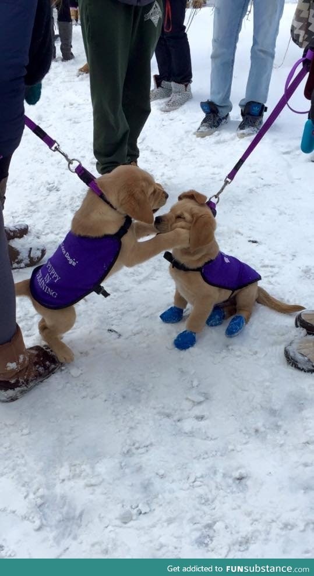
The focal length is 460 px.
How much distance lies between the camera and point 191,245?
2.11 m

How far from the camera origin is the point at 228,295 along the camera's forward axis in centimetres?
236

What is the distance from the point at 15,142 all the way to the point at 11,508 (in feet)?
4.42

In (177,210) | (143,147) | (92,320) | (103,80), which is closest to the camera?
(177,210)

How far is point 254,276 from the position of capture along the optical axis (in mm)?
2365

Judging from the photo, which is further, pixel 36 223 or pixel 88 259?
pixel 36 223

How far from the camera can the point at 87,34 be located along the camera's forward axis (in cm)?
302

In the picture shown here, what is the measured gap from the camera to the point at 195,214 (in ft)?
7.03

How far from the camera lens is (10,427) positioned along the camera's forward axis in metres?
1.99

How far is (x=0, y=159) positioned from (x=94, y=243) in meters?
0.53

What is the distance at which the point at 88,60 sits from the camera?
3105mm

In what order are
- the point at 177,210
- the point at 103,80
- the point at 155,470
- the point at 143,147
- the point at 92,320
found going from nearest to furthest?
the point at 155,470, the point at 177,210, the point at 92,320, the point at 103,80, the point at 143,147

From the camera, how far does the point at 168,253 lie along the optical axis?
2.25 meters

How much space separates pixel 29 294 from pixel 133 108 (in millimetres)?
1978

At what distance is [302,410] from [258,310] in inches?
27.1

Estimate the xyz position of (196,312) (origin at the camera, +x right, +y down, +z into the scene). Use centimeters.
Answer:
(20, 12, 227)

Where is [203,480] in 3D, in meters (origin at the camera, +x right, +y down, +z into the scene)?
(0.17, 0.72, 1.71)

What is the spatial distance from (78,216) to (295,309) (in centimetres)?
121

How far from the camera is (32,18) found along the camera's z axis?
1537 millimetres

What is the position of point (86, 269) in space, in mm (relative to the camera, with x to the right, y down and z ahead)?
(-316, -85, 2053)

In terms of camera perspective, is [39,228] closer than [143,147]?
Yes

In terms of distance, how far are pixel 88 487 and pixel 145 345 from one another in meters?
0.83

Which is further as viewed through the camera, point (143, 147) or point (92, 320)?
point (143, 147)
